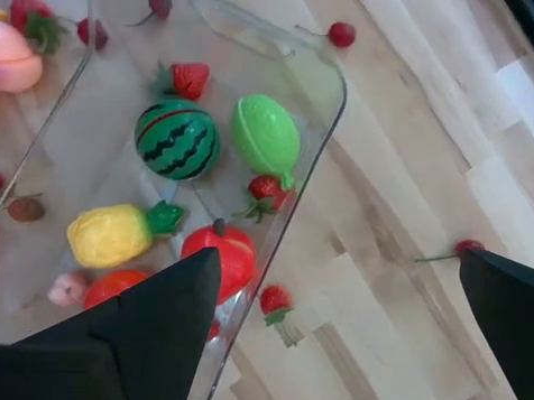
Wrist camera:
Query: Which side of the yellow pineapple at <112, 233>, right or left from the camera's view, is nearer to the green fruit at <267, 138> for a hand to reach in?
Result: right
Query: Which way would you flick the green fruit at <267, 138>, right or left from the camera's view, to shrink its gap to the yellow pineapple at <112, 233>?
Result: left
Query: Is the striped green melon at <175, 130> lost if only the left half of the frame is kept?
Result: no
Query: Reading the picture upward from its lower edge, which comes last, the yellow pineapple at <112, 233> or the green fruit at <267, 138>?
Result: the green fruit
